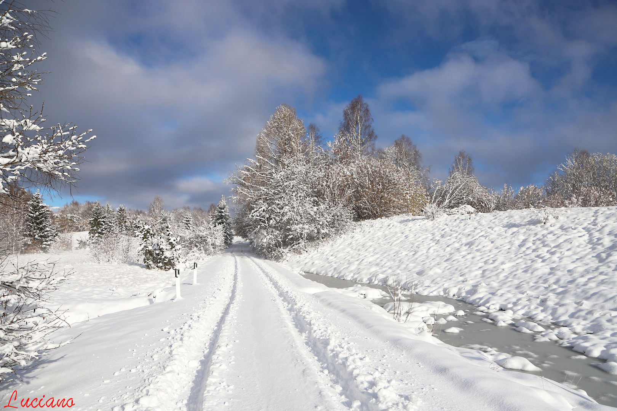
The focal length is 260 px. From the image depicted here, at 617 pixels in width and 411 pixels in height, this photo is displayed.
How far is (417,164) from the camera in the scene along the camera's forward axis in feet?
108

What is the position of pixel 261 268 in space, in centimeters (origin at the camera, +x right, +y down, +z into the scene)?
(-257, 341, 1423)

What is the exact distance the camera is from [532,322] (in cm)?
561

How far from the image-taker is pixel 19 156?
8.04 feet

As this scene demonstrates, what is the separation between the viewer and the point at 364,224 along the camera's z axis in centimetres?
1842

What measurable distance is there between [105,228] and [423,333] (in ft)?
163

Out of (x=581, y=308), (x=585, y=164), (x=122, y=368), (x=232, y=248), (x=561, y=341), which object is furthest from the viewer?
(x=232, y=248)

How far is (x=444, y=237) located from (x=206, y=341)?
1116cm

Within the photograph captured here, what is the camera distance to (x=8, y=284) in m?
2.64

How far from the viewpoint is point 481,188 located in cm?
2211

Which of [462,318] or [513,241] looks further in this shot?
[513,241]

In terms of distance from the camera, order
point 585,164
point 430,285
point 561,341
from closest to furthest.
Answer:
point 561,341, point 430,285, point 585,164

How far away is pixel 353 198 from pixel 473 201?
10.8m

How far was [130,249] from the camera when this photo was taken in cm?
2181

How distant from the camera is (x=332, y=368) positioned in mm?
3322

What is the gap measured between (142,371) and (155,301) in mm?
5524

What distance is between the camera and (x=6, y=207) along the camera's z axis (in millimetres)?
3229

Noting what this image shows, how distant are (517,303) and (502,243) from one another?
12.8 ft

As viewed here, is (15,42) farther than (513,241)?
No

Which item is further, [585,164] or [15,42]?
[585,164]

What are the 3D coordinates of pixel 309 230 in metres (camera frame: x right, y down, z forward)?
(0.07, 1.70, 18.14)

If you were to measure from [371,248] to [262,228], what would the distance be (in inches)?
383

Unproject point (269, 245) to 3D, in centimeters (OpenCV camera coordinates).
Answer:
(-309, 315, 2080)
